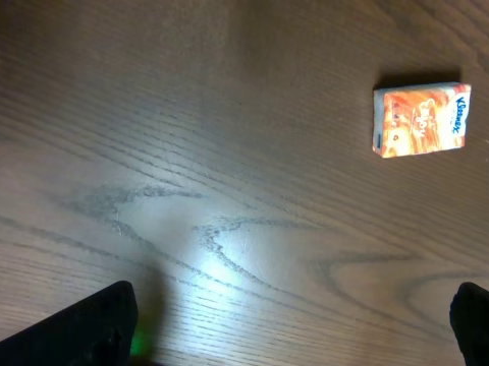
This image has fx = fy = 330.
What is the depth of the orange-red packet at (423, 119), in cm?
26.9
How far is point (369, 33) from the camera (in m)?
0.260
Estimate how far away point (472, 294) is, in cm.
8.5
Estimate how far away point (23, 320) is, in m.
0.289
